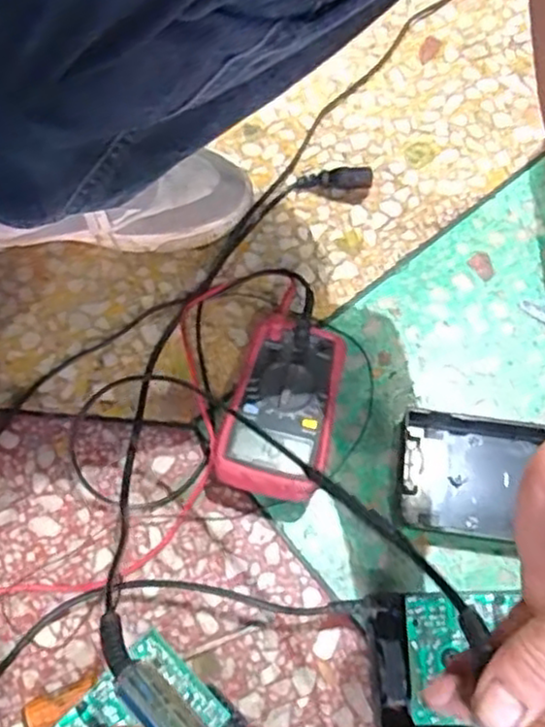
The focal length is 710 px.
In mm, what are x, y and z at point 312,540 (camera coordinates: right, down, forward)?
(28, 129, 507)

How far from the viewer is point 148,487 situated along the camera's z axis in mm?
518

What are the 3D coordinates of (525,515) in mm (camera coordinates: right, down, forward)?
(96, 59, 275)

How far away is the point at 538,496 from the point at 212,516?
0.955ft

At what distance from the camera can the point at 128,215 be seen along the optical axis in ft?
1.835

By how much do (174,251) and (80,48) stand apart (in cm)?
23.9

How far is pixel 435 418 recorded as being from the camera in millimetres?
528

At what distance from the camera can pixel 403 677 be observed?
0.437m

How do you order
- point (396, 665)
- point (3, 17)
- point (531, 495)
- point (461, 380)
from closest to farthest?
point (531, 495), point (3, 17), point (396, 665), point (461, 380)

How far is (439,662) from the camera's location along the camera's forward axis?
1.441 feet

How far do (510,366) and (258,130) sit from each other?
301 millimetres

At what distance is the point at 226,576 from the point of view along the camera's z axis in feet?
1.626

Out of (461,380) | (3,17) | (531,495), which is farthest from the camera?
(461,380)

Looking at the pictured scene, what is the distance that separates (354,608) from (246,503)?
0.356 feet

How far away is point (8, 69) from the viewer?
1.234 ft

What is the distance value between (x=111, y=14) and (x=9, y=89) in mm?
88

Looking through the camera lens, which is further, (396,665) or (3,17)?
(396,665)

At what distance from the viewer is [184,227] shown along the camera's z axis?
57.8cm

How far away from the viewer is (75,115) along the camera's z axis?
1.379ft

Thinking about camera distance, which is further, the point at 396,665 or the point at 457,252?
the point at 457,252

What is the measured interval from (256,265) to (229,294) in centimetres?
3.6

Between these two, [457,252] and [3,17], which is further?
[457,252]

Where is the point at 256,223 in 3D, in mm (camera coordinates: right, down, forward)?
(-15, -116, 608)
